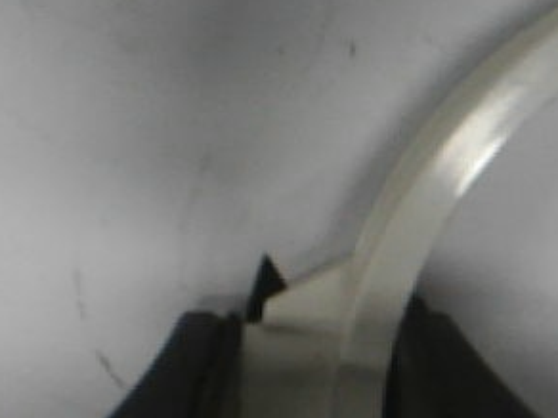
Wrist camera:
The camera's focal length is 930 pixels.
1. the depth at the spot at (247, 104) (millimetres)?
I'd say 126 mm.
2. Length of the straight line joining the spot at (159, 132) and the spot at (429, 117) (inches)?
They're about 1.4 in apart.
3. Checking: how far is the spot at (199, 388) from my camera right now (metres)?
0.101 m from the camera.
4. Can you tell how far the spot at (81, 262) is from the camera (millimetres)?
The spot at (81, 262) sits about 129 mm away.
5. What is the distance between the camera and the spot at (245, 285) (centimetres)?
It's roughly 13.0 cm from the lens.
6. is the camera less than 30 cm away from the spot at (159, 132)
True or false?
True.
